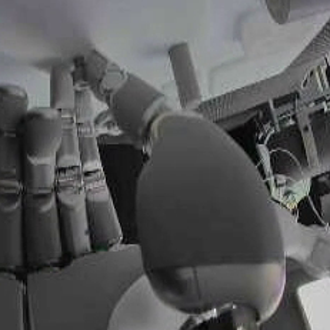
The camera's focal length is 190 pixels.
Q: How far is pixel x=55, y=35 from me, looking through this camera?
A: 7.8 centimetres
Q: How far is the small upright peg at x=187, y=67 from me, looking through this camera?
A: 12.9 centimetres
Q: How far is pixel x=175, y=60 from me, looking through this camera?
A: 13.1 centimetres
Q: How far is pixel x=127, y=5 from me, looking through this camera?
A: 8.0 centimetres
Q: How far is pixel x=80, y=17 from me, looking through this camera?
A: 7.6 centimetres
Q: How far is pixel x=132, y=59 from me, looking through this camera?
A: 13.1 centimetres
